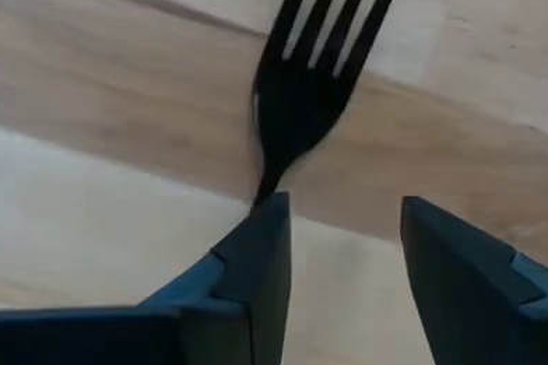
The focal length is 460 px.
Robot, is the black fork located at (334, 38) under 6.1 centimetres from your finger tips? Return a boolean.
True
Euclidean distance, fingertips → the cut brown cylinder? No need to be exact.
No cut brown cylinder in this image.
